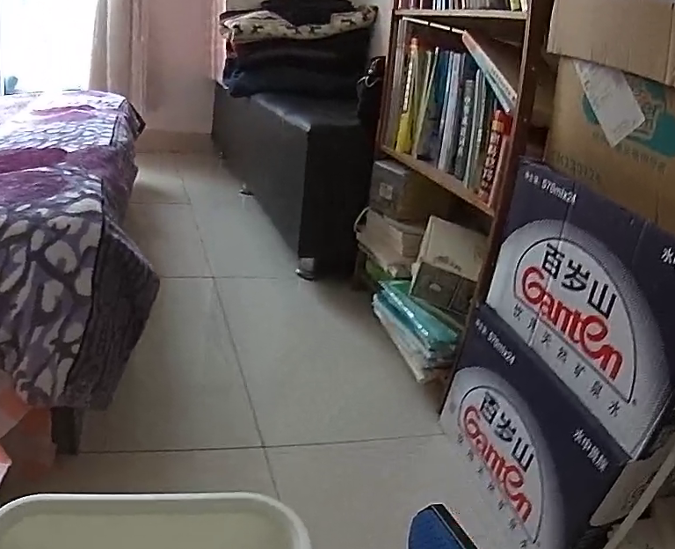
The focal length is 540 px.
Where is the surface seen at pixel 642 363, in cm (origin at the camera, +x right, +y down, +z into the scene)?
(35.6, 8.2, 54.7)

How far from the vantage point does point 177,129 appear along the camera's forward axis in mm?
2504

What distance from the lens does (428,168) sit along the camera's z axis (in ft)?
3.511

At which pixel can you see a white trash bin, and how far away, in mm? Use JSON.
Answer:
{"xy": [143, 520], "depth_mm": 334}

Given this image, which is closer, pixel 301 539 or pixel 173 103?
pixel 301 539

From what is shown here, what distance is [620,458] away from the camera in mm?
541

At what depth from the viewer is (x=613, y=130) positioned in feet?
1.962

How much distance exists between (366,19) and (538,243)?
134.8 cm

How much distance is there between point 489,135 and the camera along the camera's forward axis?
887 millimetres

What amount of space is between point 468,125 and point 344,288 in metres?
0.550

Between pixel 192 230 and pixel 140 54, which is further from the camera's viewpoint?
pixel 140 54

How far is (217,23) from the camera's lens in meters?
1.970

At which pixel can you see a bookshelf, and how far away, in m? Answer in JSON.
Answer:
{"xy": [456, 80], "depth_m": 0.999}

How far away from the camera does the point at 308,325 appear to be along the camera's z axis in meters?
1.168

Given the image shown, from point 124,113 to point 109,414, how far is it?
960 millimetres

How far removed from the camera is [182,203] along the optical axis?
180.5cm

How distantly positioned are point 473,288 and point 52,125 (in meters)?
0.926

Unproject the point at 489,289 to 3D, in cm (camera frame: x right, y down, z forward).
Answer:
(24.5, 1.8, 85.0)

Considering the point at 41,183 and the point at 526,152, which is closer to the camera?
the point at 41,183
